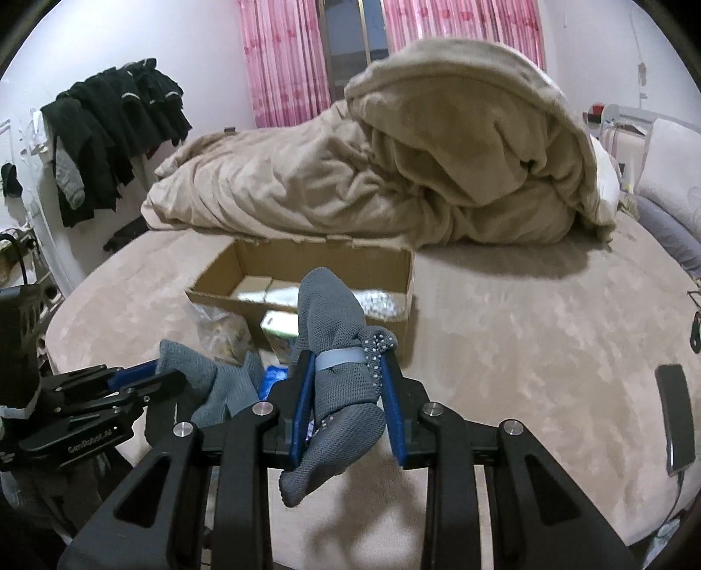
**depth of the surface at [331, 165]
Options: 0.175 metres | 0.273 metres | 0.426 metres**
0.426 metres

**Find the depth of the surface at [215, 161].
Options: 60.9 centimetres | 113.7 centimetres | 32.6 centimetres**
60.9 centimetres

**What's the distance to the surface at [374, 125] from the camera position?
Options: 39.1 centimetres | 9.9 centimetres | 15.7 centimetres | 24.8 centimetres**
39.1 centimetres

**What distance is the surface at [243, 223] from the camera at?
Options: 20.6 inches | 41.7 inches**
20.6 inches

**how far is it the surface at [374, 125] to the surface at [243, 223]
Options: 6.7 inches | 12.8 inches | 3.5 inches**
12.8 inches

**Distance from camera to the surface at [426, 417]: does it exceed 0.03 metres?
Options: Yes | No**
Yes

